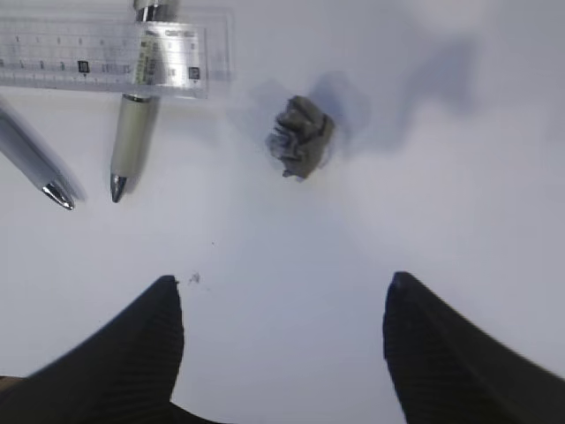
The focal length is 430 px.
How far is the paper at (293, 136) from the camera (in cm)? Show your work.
Physical size ≈ 2.4 cm
Endpoints: (274, 127), (325, 151)
Size in the image = √((325 − 274)² + (151 − 127)²) = 56 px
Distance from the camera = focal length × physical size / size in the image = 430 × 2.4 / 56 = 18.4 cm
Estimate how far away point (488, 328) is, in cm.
20.9
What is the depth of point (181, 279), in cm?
23.1
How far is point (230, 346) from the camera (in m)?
0.240
